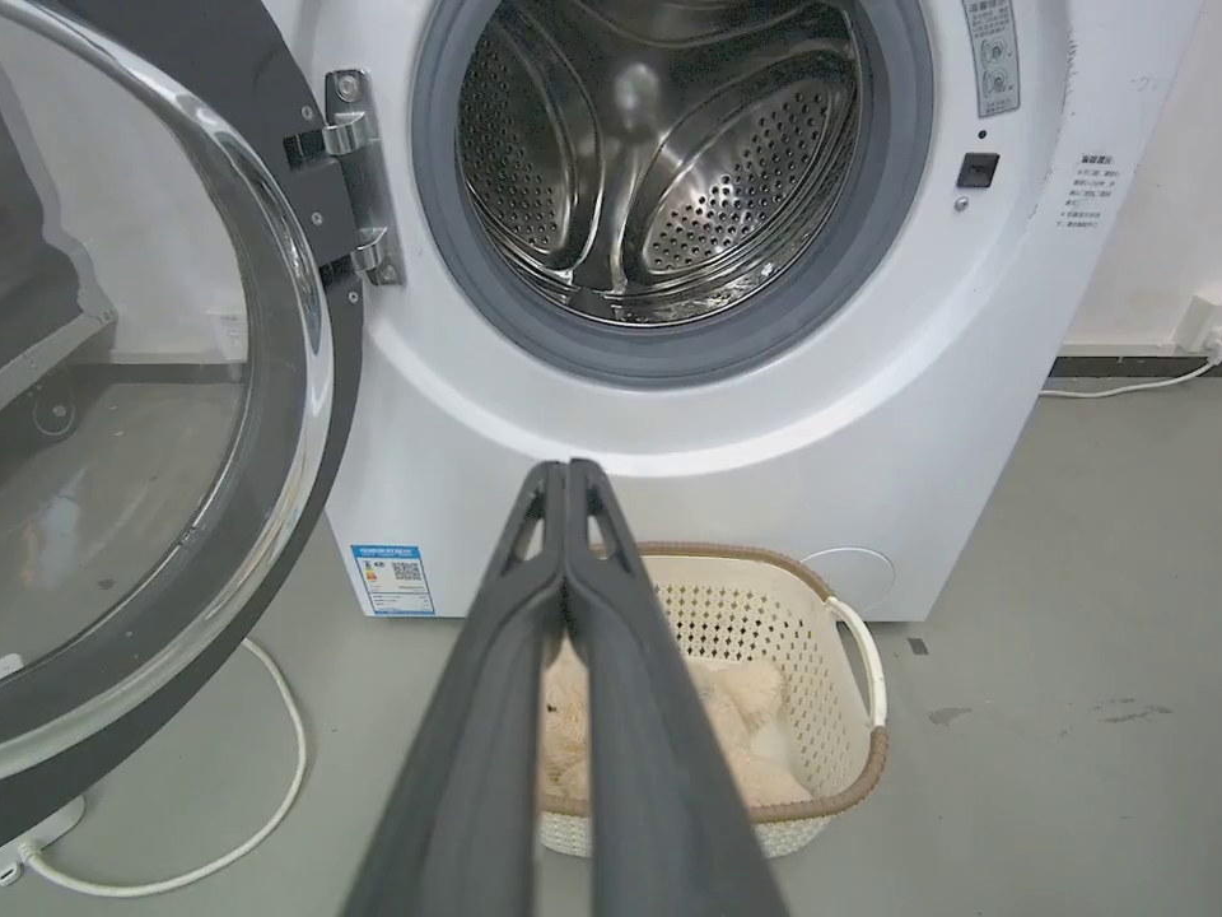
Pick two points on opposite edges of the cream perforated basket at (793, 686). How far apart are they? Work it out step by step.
True size ≈ 23.1 cm
Edges: (736, 548), (845, 809)
Size in pixels = √((845 - 736)² + (809 - 548)²) = 283 px
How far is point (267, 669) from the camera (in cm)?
66.6
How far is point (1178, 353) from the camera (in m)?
1.025
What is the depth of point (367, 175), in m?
0.414
